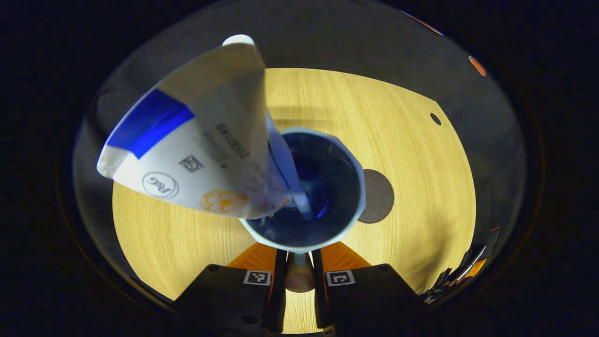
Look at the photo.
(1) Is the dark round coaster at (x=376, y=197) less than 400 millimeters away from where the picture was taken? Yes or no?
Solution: yes
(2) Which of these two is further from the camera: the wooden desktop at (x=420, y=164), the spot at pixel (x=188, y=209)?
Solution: the wooden desktop at (x=420, y=164)
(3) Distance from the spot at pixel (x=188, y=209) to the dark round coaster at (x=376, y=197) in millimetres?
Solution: 427 millimeters
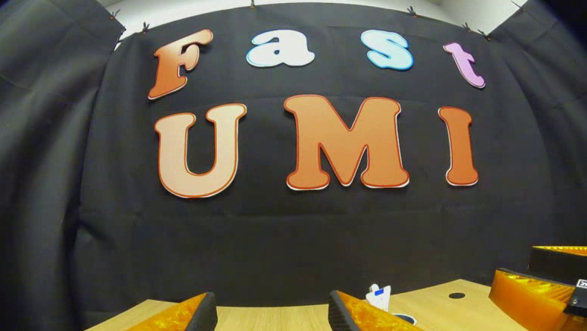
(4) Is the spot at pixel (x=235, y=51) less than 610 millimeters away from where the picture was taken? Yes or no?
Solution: yes
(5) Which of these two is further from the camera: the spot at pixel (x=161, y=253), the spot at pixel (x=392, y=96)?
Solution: the spot at pixel (x=392, y=96)
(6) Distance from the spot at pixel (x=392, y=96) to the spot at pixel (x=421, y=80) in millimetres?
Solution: 108 millimeters
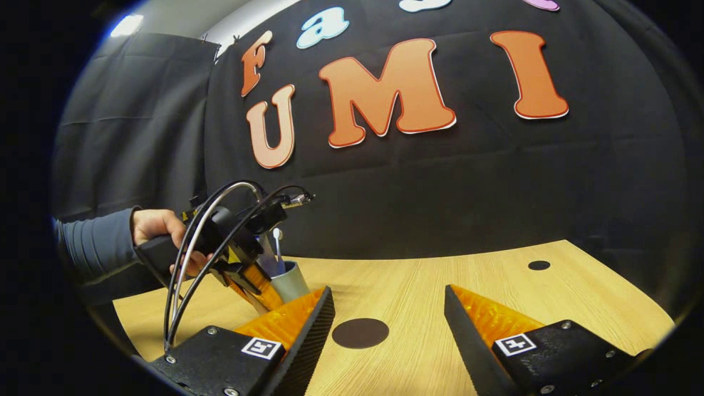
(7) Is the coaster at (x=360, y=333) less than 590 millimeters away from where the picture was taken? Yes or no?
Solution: yes
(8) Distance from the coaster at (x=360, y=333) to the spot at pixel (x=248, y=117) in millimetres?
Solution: 995 millimeters
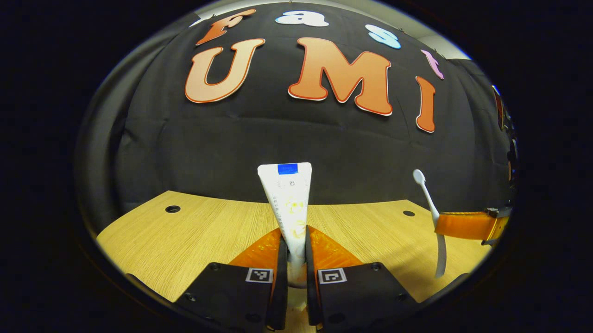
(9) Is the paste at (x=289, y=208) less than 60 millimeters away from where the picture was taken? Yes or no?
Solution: no
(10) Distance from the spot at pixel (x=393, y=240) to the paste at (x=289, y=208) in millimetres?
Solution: 368 millimeters
